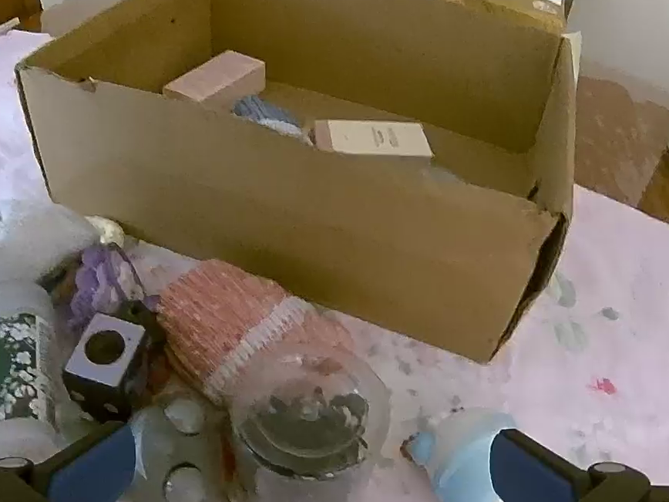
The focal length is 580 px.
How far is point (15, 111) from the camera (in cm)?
42.0
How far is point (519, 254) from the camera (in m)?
0.231
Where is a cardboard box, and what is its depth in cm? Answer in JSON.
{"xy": [438, 258], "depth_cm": 25.0}
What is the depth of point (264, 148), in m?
0.241
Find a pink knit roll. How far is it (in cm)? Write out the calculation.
Position in the image: (220, 314)
Edge pixels: (168, 349), (298, 298)
Span in the image = sqrt((298 - 168)^2 + (349 - 298)^2) = 140 px
Real span: about 6.4 cm
Depth = focal length * real span / span in the image = 580 * 6.4 / 140 = 26.5 cm
